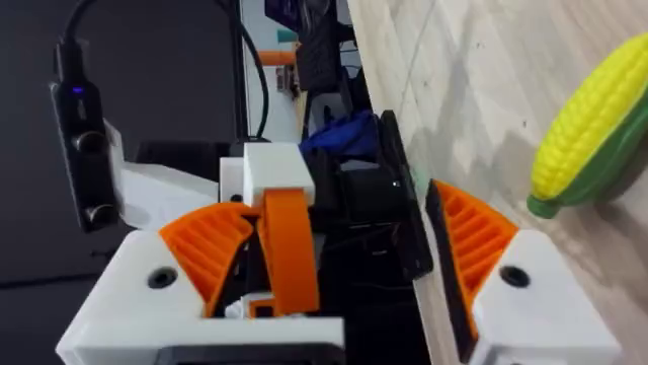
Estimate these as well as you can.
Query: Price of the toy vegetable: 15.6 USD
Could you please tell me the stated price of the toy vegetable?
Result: 15.6 USD
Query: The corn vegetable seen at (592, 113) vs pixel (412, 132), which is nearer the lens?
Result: The corn vegetable seen at (592, 113)
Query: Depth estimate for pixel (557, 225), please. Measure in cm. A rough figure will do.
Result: 21 centimetres
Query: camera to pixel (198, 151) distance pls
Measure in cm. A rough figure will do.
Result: 34 centimetres
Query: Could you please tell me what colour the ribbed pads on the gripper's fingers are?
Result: The ribbed pads on the gripper's fingers are orange.
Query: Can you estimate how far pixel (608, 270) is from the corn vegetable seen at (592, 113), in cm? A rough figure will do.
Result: 8 centimetres
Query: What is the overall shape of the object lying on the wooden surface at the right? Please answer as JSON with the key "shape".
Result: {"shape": "elongated and rounded"}
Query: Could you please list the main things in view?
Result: A toy corn cob on a wooden surface, white and orange gripper parts, a black device with a small blue light, and some cables are in view.
